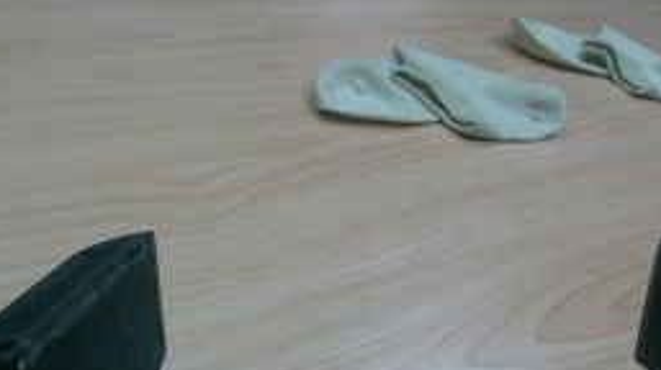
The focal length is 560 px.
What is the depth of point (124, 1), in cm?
39.0
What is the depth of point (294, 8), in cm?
42.0
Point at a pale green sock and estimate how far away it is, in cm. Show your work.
Location: (500, 109)
Edges: (392, 78), (560, 124)
Span in the image = sqrt((560 - 392)^2 + (124 - 78)^2) = 174 px
Real span ≈ 9.7 cm
Depth = focal length * real span / span in the image = 560 * 9.7 / 174 = 31.2 cm
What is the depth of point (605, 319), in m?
0.198
